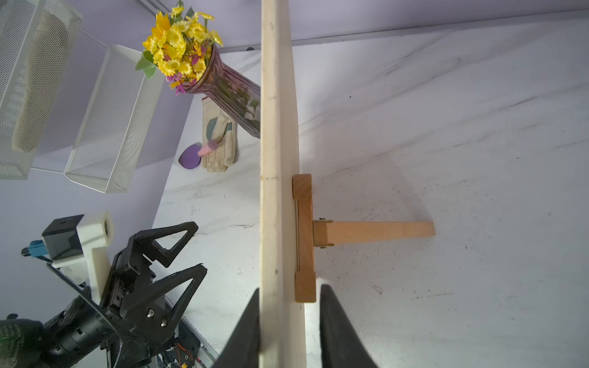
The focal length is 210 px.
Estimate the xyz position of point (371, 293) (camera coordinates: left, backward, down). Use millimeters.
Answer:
(-134, -342, 176)

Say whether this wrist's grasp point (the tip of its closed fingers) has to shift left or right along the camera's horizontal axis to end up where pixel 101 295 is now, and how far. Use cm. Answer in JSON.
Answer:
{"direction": "left", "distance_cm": 21.2}

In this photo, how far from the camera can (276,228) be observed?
7.3cm

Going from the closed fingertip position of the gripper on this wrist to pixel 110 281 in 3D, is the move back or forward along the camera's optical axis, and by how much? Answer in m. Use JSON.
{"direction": "forward", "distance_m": 0.149}

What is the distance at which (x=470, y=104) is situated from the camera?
1.052ft

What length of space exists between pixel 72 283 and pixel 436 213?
0.47m

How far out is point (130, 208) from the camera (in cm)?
67.0

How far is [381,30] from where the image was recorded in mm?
430

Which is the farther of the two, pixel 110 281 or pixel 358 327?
pixel 358 327

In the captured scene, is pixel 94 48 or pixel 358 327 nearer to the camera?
pixel 358 327

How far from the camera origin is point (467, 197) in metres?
0.30

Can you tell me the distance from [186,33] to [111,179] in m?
0.38

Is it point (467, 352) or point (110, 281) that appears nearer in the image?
point (110, 281)

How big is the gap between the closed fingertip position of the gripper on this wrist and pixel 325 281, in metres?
0.32

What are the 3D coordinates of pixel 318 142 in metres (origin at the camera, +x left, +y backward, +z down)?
(-0.060, -0.441, -0.074)

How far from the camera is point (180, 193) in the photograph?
25.43 inches

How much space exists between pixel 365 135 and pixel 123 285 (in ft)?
1.39

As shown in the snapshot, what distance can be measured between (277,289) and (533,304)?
1.218ft

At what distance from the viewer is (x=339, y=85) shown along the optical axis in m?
0.44

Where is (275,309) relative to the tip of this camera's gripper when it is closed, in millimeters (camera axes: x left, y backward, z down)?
(6, 26, -10)

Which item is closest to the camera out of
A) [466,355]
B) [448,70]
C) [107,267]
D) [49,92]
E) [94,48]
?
[107,267]

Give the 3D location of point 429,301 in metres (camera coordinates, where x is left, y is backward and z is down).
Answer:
(-0.204, -0.304, 0.168)

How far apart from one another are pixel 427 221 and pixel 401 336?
166 mm

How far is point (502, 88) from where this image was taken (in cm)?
30.5

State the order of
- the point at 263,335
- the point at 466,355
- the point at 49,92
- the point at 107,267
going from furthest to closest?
the point at 49,92, the point at 466,355, the point at 107,267, the point at 263,335

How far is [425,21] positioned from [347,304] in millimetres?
499

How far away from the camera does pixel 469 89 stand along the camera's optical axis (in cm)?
32.5
